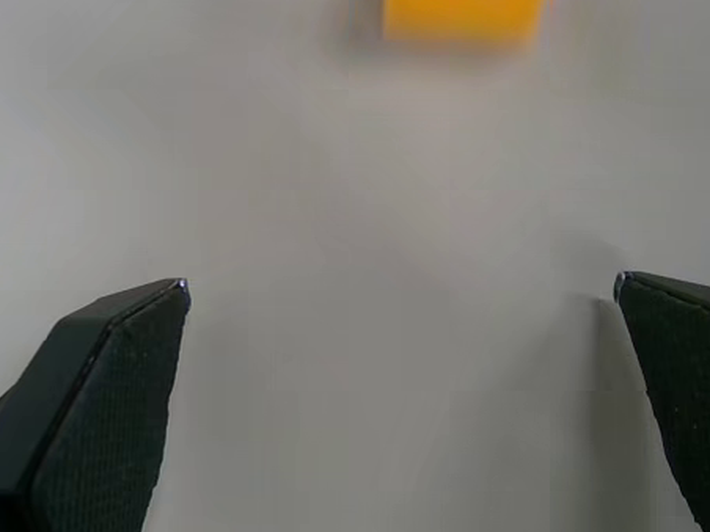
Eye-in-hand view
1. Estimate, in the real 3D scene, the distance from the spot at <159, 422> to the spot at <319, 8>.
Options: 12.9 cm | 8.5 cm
8.5 cm
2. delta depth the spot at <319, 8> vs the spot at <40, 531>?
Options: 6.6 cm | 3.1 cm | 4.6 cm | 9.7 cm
6.6 cm
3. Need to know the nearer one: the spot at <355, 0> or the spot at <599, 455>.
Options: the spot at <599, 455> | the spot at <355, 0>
the spot at <599, 455>
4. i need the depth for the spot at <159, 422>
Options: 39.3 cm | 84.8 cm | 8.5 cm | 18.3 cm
8.5 cm
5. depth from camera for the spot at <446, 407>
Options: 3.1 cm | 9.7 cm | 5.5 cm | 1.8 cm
9.7 cm
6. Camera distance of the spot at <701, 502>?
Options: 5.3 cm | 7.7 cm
7.7 cm
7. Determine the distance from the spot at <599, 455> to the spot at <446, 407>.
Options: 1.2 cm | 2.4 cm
2.4 cm
